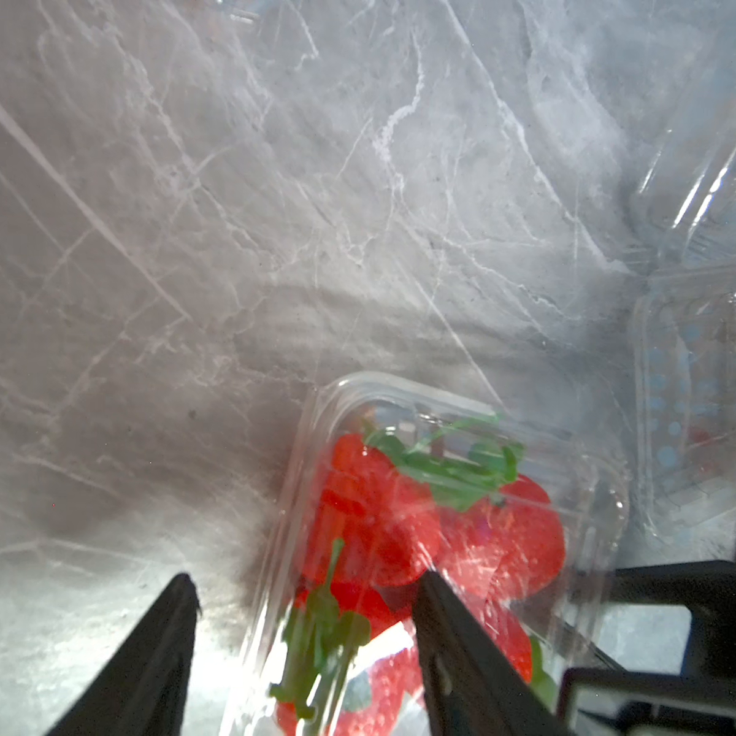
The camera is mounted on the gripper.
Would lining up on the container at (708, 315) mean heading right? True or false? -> true
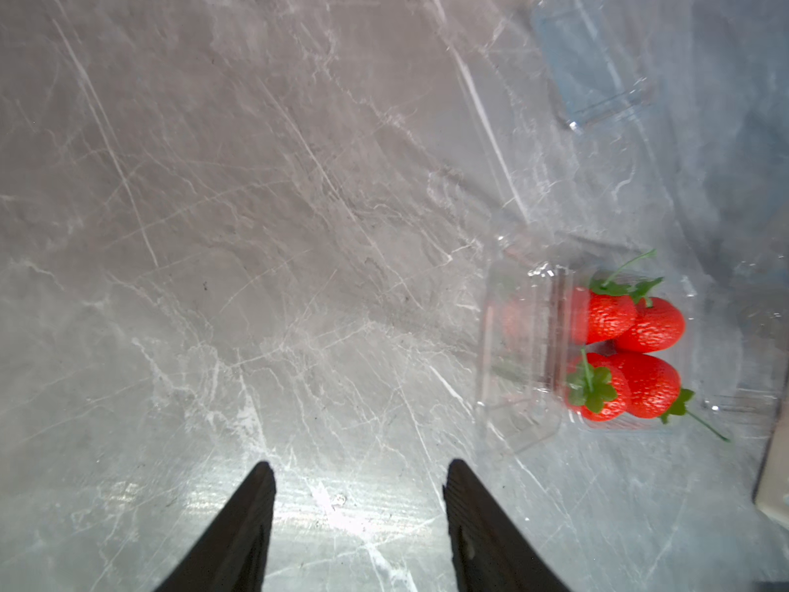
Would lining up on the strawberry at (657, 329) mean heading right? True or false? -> true
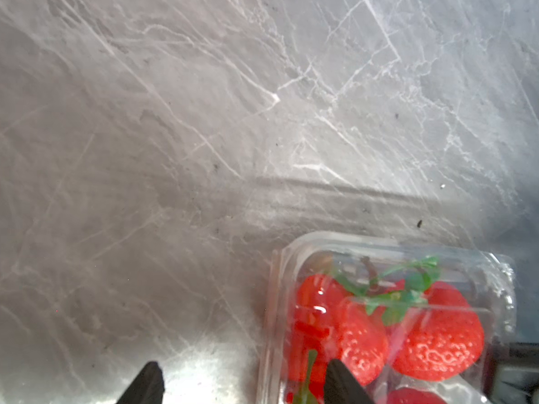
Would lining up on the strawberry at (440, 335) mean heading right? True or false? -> true
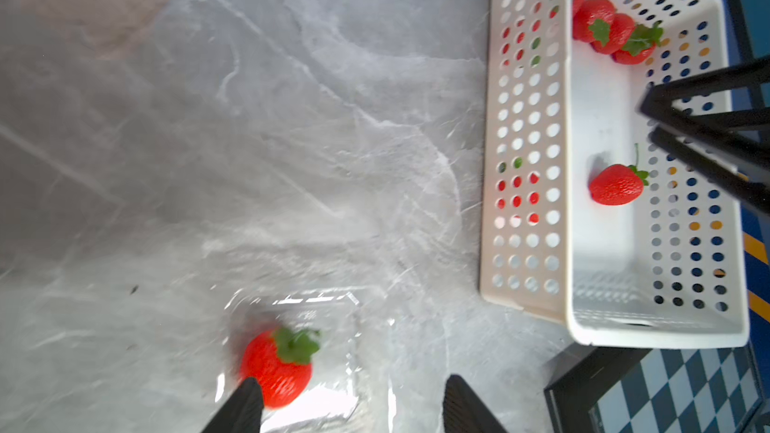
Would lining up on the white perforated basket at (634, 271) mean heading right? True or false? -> true
